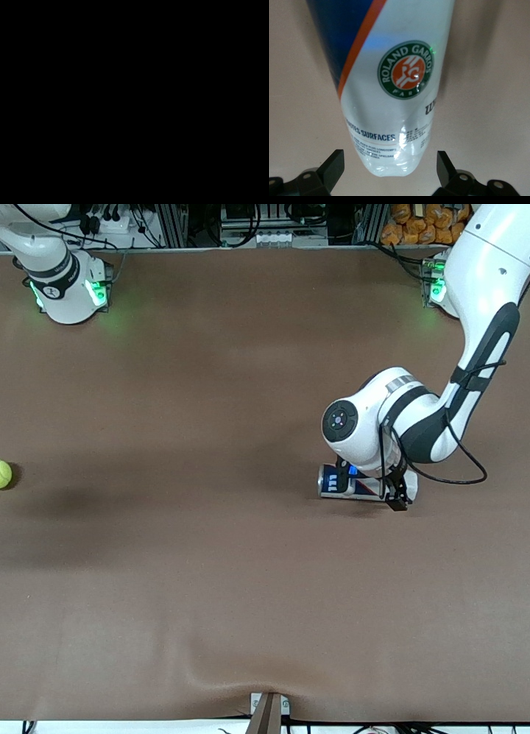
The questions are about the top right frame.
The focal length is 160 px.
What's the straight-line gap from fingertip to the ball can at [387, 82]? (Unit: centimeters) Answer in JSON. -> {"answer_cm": 11.4}
